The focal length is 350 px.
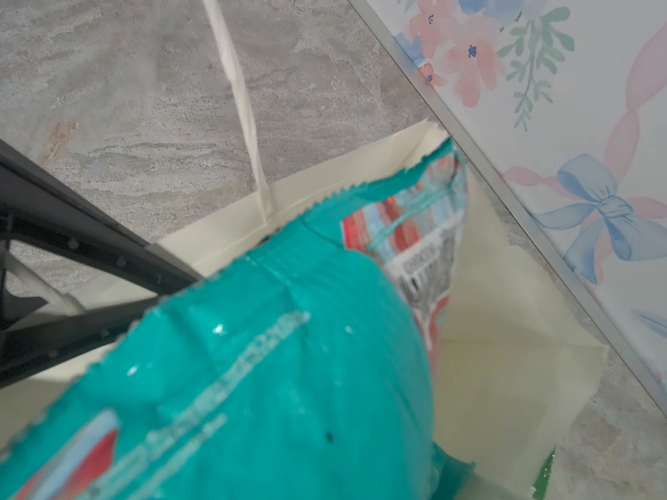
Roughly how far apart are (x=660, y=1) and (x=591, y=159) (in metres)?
0.142

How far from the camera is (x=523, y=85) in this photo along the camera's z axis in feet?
1.426

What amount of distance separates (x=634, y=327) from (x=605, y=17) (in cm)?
36.5

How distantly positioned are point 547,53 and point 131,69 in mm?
457

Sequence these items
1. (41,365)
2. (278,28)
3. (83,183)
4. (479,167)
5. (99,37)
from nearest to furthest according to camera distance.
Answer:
(41,365) < (83,183) < (99,37) < (278,28) < (479,167)

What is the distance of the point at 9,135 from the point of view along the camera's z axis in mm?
347

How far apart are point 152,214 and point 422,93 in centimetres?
38.7

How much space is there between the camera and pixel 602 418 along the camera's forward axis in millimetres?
458

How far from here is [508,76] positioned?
44.2 cm

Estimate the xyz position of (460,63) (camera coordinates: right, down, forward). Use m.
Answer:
(0.160, -0.222, 0.476)

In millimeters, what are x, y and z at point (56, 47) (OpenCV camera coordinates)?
(-309, -210, 381)

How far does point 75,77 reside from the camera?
37.9cm

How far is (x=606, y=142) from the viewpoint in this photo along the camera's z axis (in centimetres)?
40.5

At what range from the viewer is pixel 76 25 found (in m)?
0.393

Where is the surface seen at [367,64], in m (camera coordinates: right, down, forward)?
(0.042, -0.229, 0.484)

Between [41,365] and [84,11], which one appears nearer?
[41,365]

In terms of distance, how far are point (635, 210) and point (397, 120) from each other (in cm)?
28.7

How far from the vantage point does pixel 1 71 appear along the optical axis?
36.0 cm

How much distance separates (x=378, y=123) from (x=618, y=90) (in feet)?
0.794

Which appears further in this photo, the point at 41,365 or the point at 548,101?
the point at 548,101

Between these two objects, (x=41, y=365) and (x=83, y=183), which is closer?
(x=41, y=365)

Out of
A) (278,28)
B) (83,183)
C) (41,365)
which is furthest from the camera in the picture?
(278,28)

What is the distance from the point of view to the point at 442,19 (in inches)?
18.21
